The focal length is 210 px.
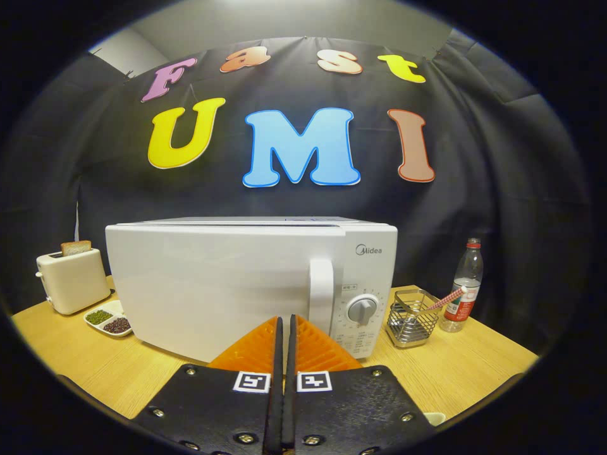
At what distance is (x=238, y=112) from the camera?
558 millimetres

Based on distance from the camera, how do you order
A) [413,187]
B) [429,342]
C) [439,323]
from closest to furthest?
[429,342], [439,323], [413,187]

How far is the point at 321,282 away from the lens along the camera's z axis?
17.8cm

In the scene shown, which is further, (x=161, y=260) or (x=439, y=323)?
(x=439, y=323)

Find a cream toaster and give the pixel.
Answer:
[73, 279]

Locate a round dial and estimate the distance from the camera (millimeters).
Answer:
(362,310), 213 millimeters

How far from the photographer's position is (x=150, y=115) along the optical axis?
1.820 ft

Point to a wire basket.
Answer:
[410, 323]

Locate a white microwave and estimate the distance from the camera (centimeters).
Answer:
(234, 284), 19.2 centimeters

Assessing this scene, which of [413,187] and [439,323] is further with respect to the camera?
[413,187]

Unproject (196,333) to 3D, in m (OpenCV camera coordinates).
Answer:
(-0.132, 0.151, 0.200)

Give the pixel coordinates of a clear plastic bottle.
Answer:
(463,288)

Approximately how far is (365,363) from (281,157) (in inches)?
22.85

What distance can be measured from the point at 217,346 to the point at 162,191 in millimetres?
590

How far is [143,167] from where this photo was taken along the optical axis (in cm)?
55.1

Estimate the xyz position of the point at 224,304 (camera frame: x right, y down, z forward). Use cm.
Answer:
(-8.3, 9.4, 19.4)

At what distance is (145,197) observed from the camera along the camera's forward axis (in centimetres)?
55.4

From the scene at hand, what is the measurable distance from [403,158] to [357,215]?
25.5 centimetres

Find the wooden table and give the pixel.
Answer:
[468,373]

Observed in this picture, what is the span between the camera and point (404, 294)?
361 millimetres

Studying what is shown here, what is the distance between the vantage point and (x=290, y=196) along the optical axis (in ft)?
1.822

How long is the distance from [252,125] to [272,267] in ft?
1.836

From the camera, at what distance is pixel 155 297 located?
195 mm
